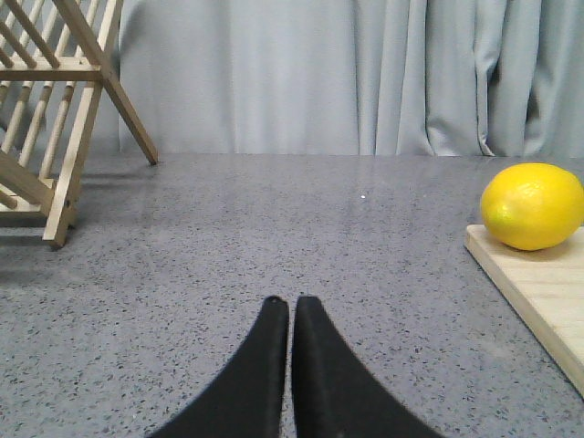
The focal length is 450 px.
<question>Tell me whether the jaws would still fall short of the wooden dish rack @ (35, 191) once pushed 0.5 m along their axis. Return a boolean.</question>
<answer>False</answer>
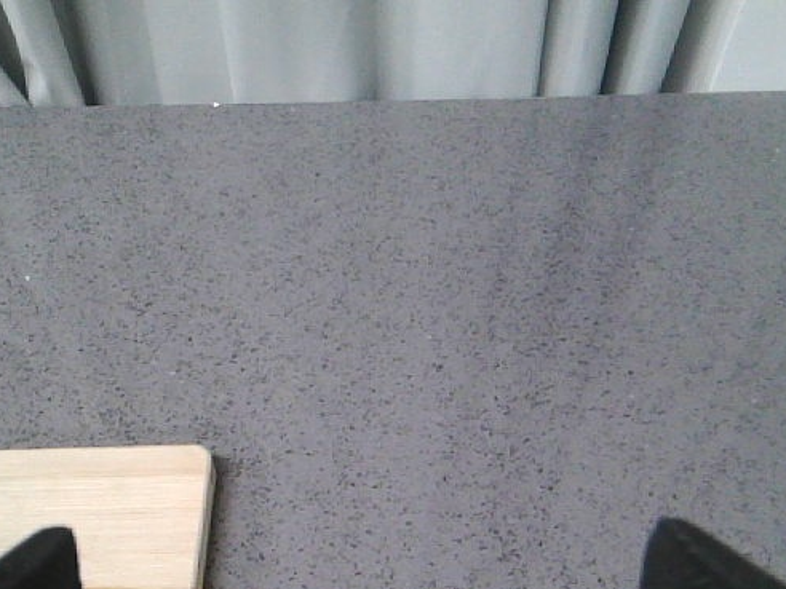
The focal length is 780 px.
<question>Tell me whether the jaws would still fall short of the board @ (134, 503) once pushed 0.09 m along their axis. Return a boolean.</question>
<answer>True</answer>
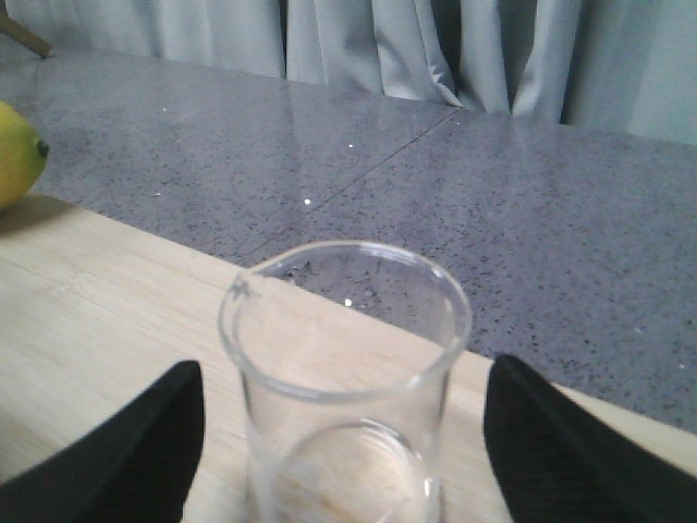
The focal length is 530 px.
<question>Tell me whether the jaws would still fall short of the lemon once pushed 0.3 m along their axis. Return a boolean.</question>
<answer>False</answer>
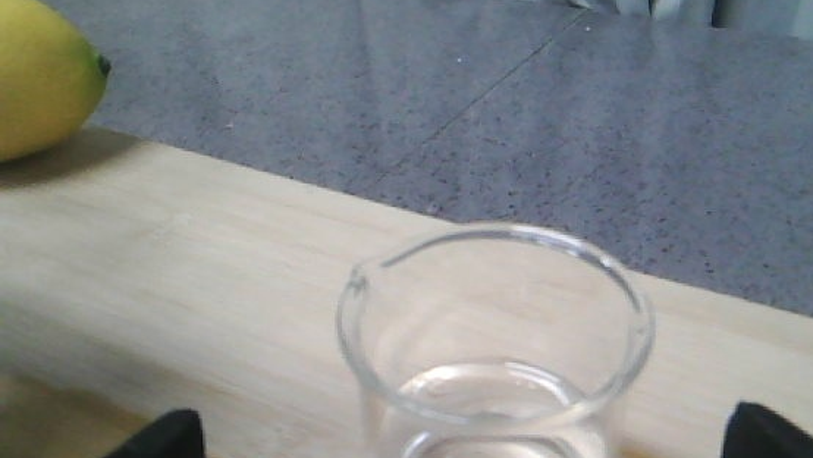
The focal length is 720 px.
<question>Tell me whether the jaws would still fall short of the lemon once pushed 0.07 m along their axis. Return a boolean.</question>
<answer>True</answer>
